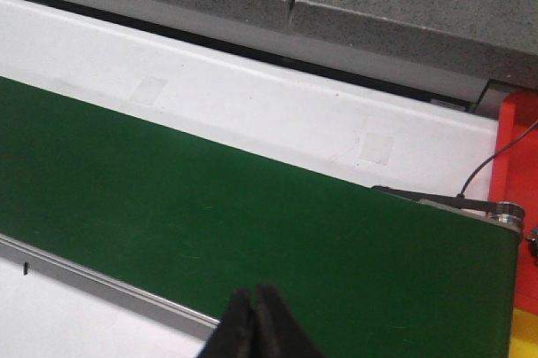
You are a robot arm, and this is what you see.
- left or right from the fingertips to the red tray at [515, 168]: right
- left or right from the fingertips to the green conveyor belt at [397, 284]: right
- the green conveyor belt offset from the fingertips along pointing direction: 7.0 inches
